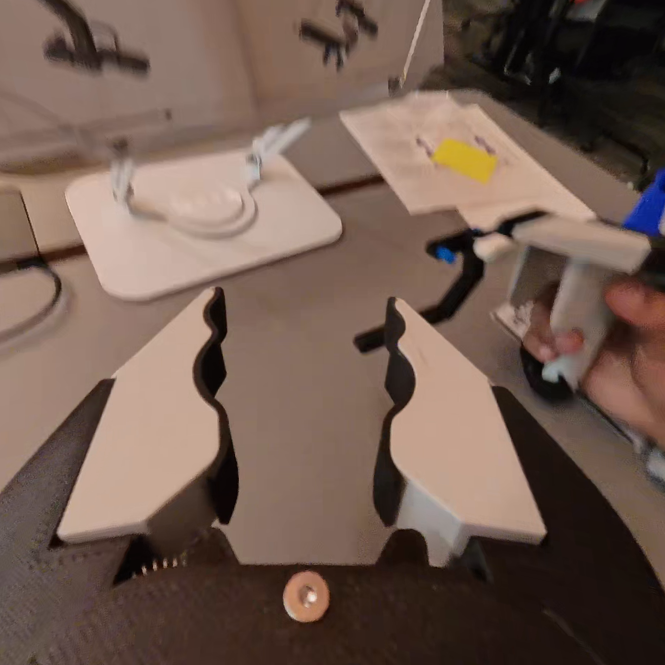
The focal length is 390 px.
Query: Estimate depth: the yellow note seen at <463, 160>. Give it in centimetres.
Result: 51.4 centimetres
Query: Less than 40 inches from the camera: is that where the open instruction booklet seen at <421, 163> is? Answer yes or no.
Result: yes
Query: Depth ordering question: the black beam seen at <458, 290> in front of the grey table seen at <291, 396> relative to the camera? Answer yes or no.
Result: yes
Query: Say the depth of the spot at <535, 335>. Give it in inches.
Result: 10.9 inches
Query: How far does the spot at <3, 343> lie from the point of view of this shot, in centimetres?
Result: 25.2 centimetres
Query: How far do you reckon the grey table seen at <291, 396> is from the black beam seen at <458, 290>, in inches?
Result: 5.3 inches
